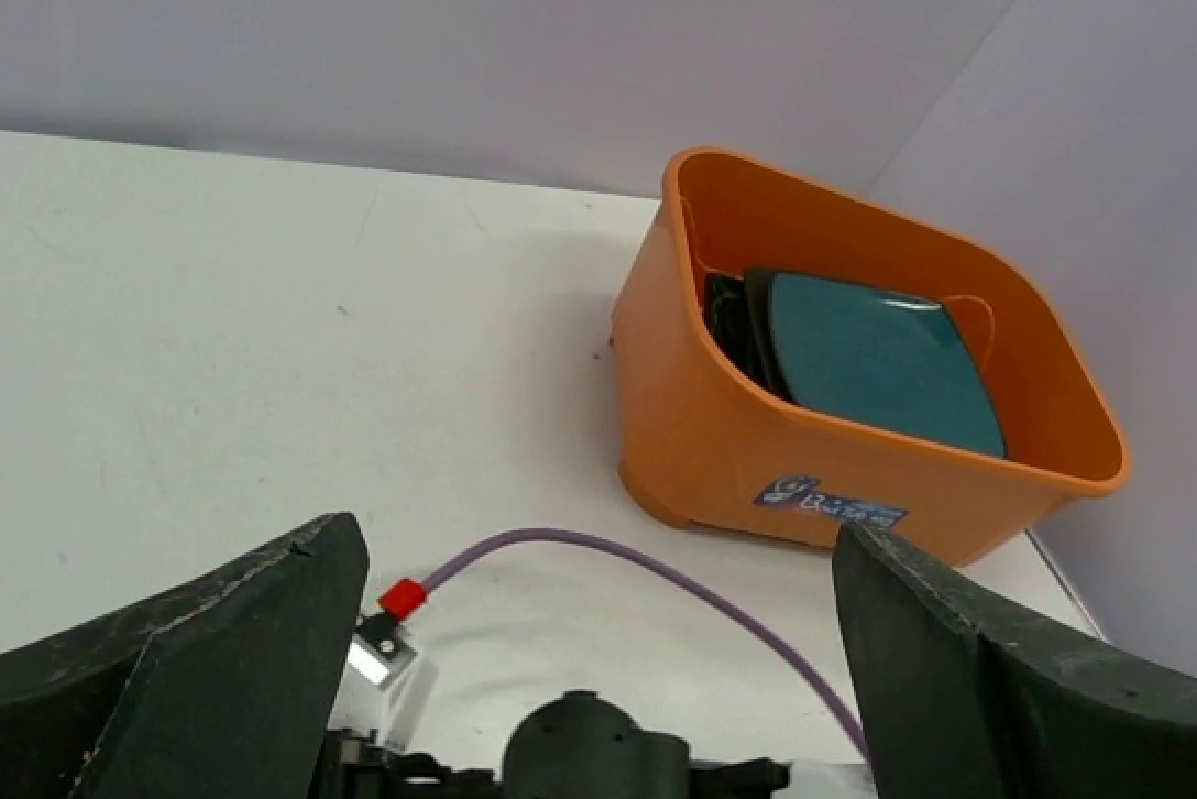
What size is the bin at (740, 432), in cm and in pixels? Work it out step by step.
Real size ≈ 38.8 cm
Opposite edges: (614, 306), (1114, 490)
Size in pixels = √((1114 − 614)² + (490 − 306)²) = 533 px
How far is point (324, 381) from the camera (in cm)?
59.3
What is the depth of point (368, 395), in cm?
60.3
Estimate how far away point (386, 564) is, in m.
0.53
